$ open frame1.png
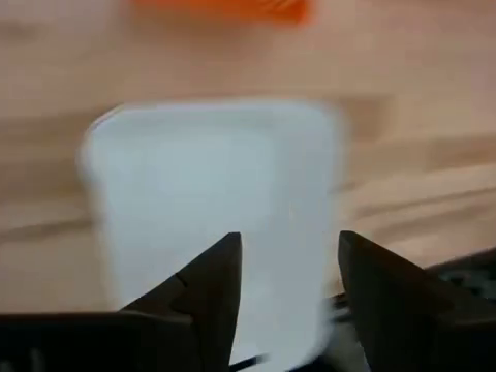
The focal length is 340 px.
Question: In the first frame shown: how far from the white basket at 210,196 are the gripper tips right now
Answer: 8.2 in

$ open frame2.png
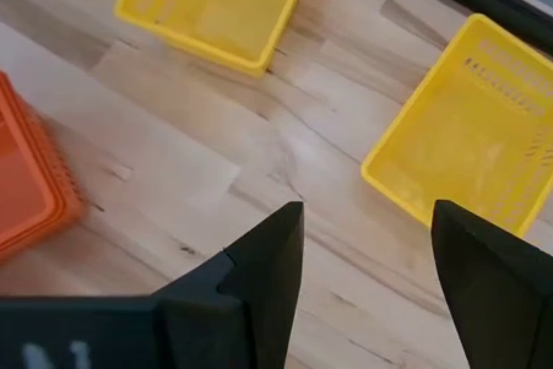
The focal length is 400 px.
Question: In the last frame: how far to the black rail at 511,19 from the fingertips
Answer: 12.5 in

